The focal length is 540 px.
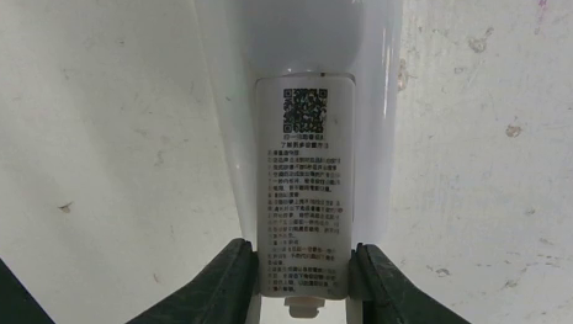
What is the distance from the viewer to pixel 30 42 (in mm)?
149

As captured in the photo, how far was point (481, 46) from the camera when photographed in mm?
149

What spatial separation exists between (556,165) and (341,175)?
9.4 cm

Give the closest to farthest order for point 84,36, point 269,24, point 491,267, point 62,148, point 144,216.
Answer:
point 269,24 < point 84,36 < point 62,148 < point 144,216 < point 491,267

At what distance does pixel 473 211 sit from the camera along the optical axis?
0.196 metres

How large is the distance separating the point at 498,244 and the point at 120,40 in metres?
0.159

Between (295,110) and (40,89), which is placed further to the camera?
(40,89)

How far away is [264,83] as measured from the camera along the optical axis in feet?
0.417

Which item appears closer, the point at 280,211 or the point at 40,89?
the point at 280,211

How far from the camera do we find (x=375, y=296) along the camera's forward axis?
10.4 cm

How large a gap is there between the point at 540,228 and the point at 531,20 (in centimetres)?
9.4

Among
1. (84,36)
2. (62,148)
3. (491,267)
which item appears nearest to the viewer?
(84,36)

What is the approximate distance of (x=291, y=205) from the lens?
13.3 cm

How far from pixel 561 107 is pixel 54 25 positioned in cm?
14.9

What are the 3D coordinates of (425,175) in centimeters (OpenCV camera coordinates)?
(4.8, 0.5, 18.3)

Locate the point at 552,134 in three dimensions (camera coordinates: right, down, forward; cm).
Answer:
(8.7, -0.9, 17.1)

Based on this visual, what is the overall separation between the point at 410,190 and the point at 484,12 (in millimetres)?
69

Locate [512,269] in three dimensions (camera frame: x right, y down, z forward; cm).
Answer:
(9.6, 4.6, 22.2)

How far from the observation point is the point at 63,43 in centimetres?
15.0

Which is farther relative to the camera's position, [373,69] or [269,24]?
[373,69]

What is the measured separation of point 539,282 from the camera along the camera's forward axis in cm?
22.9

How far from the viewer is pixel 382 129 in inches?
6.67

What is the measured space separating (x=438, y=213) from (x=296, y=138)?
9.1 centimetres
